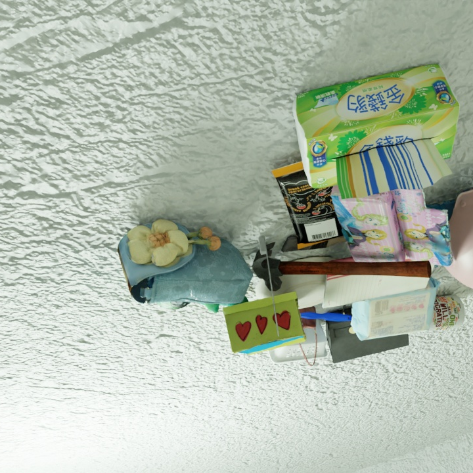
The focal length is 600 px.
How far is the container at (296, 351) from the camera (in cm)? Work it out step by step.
Endpoints: (273, 361), (322, 326)
True span ≈ 12.8 cm
Span in pixels = √((322 - 273)² + (361 - 326)²) = 60 px
Depth = focal length × true span / span in pixels = 600 × 12.8 / 60 = 128.0 cm
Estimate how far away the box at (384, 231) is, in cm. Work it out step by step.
Endpoints: (339, 222), (449, 227)
True span ≈ 16.4 cm
Span in pixels = √((449 - 339)² + (227 - 222)²) = 110 px
Depth = focal length × true span / span in pixels = 600 × 16.4 / 110 = 89.5 cm
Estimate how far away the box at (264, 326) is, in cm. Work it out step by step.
Endpoints: (227, 332), (300, 316)
True span ≈ 12.7 cm
Span in pixels = √((300 - 227)² + (332 - 316)²) = 75 px
Depth = focal length × true span / span in pixels = 600 × 12.7 / 75 = 101.6 cm
